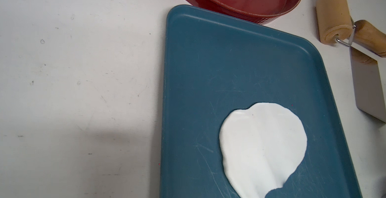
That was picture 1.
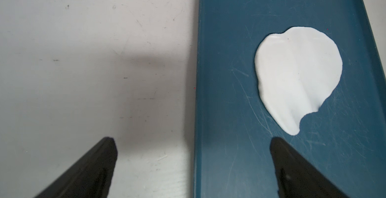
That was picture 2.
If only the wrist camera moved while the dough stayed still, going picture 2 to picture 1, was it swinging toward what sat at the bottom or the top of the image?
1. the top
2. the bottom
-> 1.
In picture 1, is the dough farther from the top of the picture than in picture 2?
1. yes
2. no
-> 1.
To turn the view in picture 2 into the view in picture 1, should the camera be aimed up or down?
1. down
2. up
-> 2.
